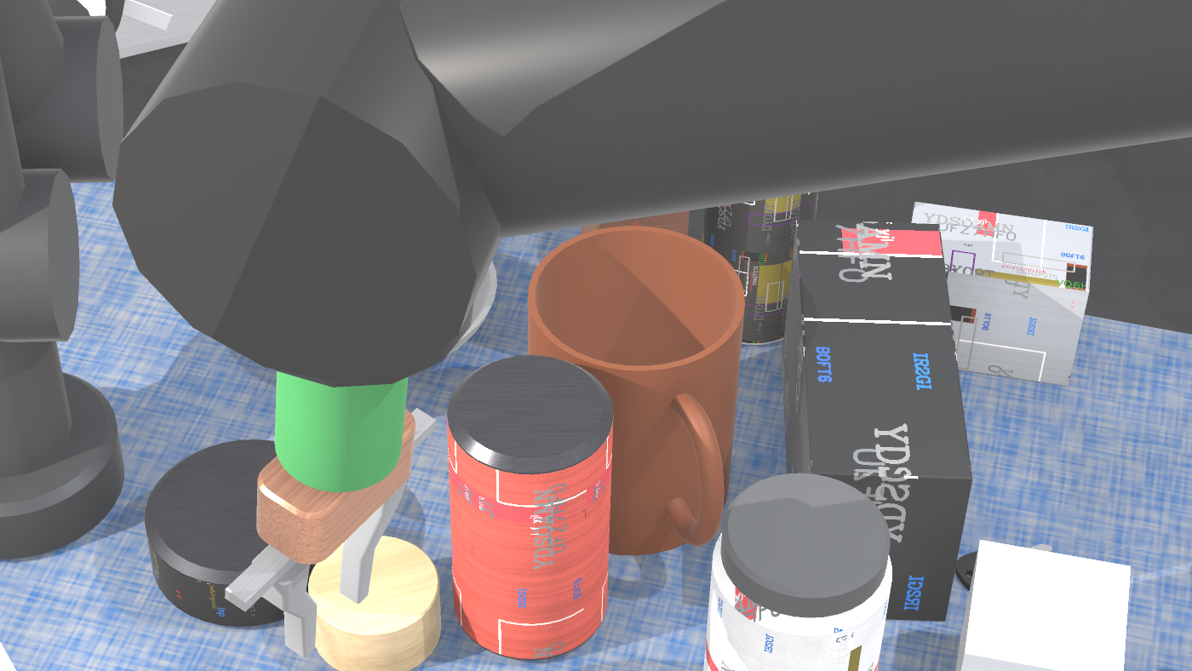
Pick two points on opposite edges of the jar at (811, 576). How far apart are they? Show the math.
Real size ~ 6.7 cm
Endpoints: (712, 568), (890, 583)
Size in pixels = sqrt((890 - 712)**2 + (583 - 568)**2) = 179 px
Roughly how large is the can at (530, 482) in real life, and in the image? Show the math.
Real size ~ 13.2 cm
Endpoints: (530, 355), (530, 659)
Size in pixels = 659 - 355 = 304 px
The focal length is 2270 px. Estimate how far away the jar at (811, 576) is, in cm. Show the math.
Distance from the camera = focal length * real size / size in pixels = 2270 * 6.7 / 179 = 85.0 cm
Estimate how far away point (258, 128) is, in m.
0.570
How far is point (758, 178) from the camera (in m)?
0.569
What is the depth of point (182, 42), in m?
2.781
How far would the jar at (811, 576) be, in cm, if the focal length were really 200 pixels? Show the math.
Distance from the camera = focal length * real size / size in pixels = 200 * 6.7 / 179 = 7.5 cm
